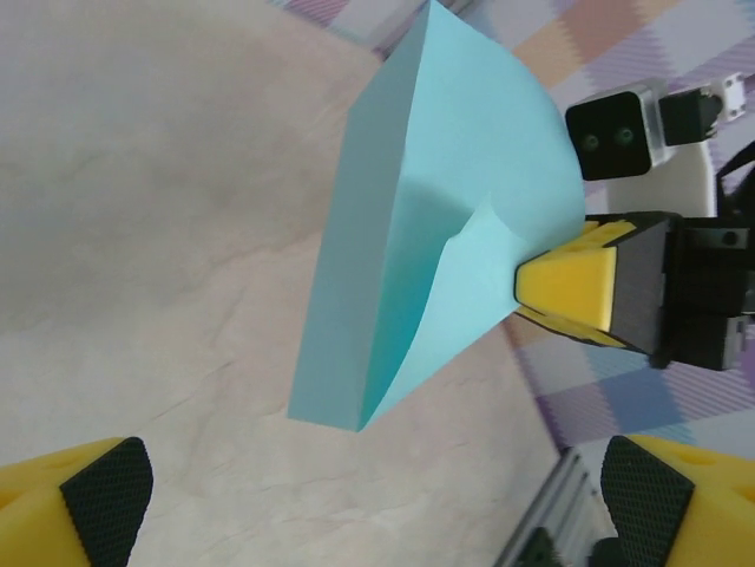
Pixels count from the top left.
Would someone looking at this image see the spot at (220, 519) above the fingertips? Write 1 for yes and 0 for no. 0.
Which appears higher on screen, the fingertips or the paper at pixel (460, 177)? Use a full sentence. In the picture, the paper at pixel (460, 177) appears higher than the fingertips.
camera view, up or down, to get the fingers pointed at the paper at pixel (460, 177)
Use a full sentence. Seen from the hand camera, aiming at the paper at pixel (460, 177) calls for a shift up.
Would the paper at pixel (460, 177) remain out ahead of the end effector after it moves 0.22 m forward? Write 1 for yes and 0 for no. 0
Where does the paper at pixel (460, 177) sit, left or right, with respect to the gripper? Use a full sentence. In this image, the paper at pixel (460, 177) sits on the gripper's right.
